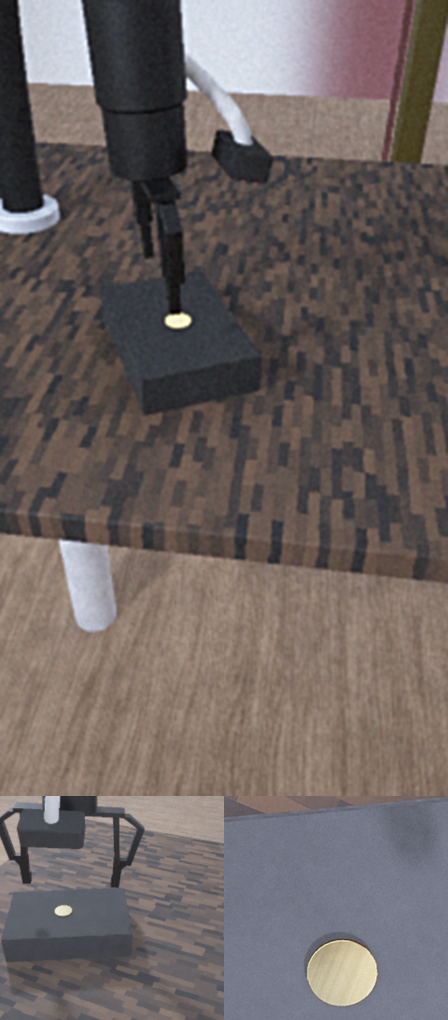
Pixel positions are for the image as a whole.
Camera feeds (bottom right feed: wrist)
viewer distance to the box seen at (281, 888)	5.5 in.
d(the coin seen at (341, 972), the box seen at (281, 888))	1.4 in.
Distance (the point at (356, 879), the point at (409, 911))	0.8 in.
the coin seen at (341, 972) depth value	5.8 in.
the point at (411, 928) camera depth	5.7 in.
